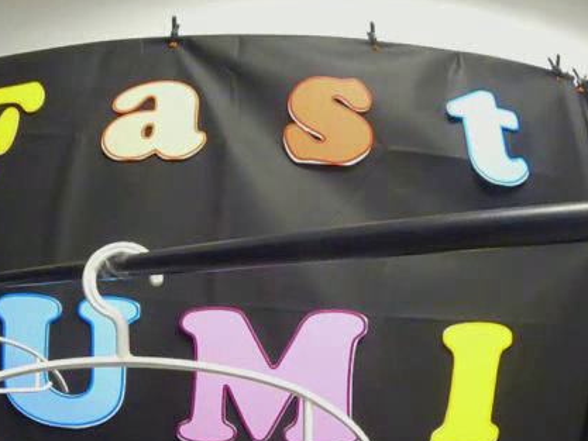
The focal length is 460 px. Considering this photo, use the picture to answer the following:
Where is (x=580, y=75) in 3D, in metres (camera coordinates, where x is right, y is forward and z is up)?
(0.892, 1.121, 0.536)

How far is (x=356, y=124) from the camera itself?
0.950 metres

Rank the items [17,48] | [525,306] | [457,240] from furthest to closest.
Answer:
[17,48] > [525,306] > [457,240]

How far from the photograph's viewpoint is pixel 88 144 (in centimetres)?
87.5

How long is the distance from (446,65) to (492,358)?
0.790m

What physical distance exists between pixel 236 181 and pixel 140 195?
0.630 ft

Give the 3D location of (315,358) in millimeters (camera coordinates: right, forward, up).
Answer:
(40, 722, -261)

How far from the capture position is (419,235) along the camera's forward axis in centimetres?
20.2

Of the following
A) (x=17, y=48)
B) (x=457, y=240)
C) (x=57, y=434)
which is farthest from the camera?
(x=17, y=48)

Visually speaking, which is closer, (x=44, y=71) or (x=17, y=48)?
(x=44, y=71)

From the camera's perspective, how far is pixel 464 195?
0.901 m

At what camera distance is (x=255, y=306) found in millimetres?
758

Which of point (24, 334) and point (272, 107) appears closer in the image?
point (24, 334)

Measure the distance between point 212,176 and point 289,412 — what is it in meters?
0.523

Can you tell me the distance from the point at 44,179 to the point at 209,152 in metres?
0.353

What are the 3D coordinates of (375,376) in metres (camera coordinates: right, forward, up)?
(0.151, 0.740, -0.306)

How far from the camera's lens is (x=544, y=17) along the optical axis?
142.3 cm

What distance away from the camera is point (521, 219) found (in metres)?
0.178

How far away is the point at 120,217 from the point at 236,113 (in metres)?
0.351

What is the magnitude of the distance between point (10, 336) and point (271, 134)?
696 millimetres

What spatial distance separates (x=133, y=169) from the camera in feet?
2.848

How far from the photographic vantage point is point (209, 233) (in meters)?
0.833
